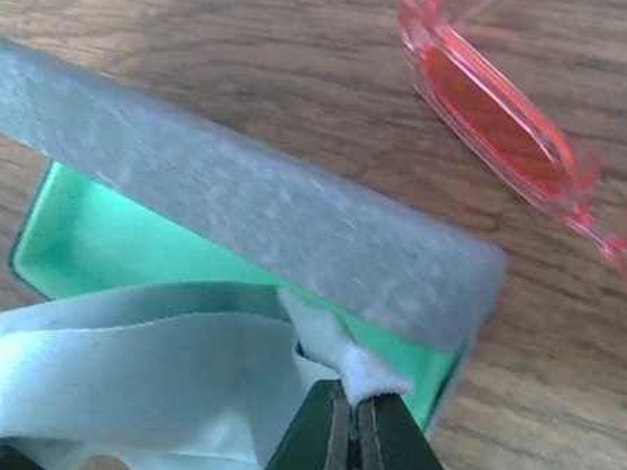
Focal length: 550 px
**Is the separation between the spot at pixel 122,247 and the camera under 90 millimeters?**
no

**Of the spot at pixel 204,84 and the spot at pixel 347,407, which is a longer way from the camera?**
Looks like the spot at pixel 204,84.

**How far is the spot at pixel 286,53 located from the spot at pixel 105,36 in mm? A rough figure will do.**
approx 83 millimeters

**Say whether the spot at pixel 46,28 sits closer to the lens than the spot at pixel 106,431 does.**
no

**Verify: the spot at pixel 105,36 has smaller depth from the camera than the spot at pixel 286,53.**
no

